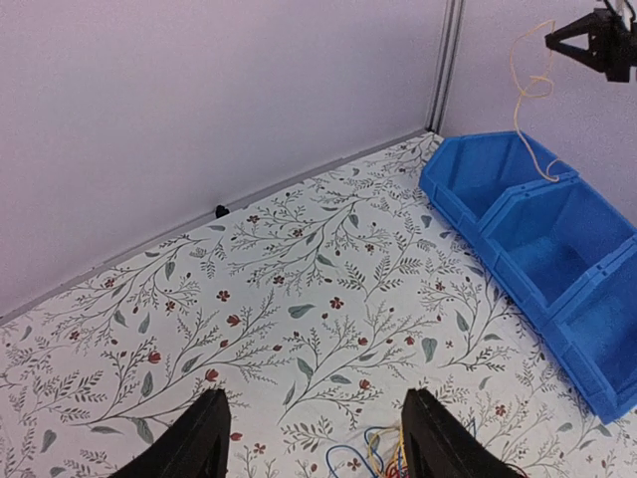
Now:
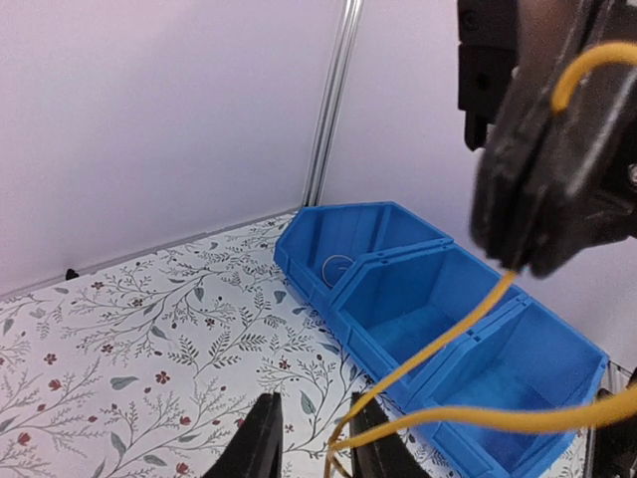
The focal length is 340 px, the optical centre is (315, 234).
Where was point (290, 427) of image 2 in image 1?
[449, 343]
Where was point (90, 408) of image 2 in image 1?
[273, 338]
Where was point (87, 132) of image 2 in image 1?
[231, 76]
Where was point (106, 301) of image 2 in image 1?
[266, 234]
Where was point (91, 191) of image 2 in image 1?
[238, 130]
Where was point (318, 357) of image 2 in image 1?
[467, 278]
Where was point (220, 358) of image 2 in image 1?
[385, 282]
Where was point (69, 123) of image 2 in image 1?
[212, 69]
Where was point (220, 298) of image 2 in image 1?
[374, 224]
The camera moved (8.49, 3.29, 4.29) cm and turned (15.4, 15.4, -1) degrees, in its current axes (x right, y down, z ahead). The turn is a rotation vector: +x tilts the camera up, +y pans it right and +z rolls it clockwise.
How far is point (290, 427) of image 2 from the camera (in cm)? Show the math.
Match in image 1: (449, 343)
Lens distortion: too large to triangulate
Depth ~ 30.7 cm
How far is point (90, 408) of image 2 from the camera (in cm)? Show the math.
Match in image 1: (273, 338)
Lens distortion: too large to triangulate
Depth ~ 26.0 cm
